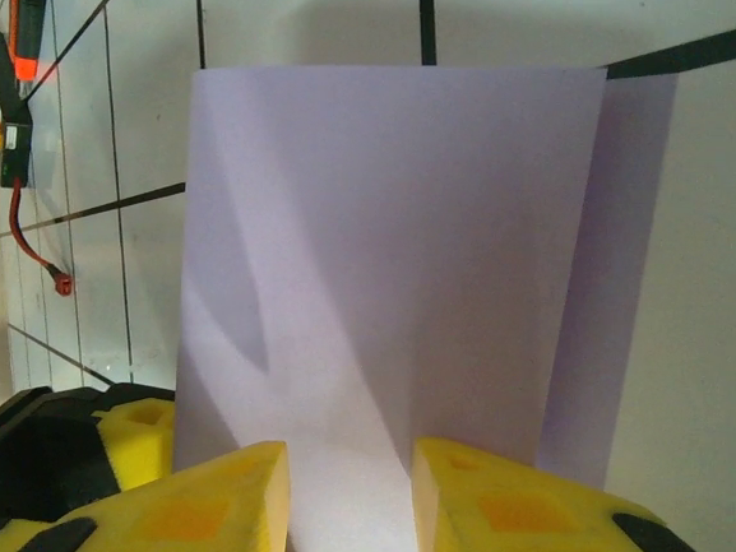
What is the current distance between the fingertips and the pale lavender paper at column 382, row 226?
Something like 4.4 cm.

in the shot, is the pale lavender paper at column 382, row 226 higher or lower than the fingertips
The pale lavender paper at column 382, row 226 is higher in the shot.

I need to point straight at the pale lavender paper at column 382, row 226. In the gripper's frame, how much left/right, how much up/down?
Move 0.6 cm to the right and 4.0 cm up.

